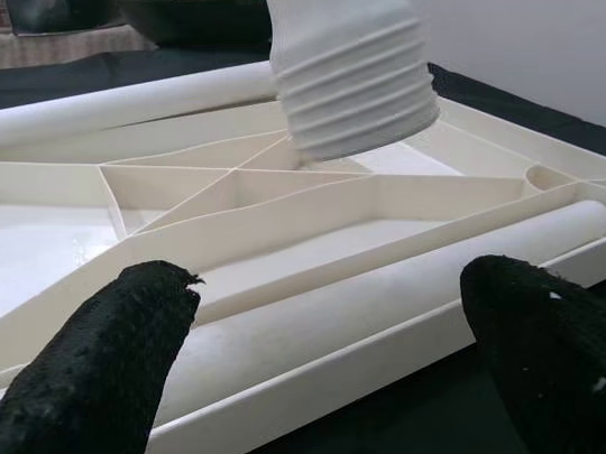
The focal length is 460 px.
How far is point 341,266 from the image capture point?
199mm

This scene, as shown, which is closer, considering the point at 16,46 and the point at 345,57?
the point at 345,57

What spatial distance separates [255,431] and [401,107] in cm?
11.8

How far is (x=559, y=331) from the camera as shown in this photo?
6.9 centimetres

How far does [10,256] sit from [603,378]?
0.929 ft

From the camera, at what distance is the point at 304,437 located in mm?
172

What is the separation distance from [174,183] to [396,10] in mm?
210

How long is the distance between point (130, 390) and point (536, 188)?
29.3cm

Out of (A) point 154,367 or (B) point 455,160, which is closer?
(A) point 154,367

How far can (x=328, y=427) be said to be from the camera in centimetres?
17.6

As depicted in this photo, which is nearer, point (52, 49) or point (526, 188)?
point (526, 188)

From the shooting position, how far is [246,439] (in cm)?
15.5

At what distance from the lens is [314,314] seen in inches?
6.96

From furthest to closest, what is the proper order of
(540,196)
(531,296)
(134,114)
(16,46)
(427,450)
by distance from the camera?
(16,46) → (134,114) → (540,196) → (427,450) → (531,296)

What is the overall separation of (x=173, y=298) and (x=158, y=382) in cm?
1.6

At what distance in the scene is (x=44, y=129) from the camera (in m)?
0.33

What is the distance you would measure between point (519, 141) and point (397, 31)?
10.64 inches

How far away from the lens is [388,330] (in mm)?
174

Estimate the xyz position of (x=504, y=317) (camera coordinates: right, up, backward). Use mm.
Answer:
(37, -17, -84)

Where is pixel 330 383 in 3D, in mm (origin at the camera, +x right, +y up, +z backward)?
(10, -58, -168)

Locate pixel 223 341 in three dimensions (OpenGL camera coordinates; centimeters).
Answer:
(-2.8, -4.1, -16.2)

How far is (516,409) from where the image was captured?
0.262ft

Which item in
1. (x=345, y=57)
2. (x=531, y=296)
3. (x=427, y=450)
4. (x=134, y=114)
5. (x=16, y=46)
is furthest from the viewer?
(x=16, y=46)
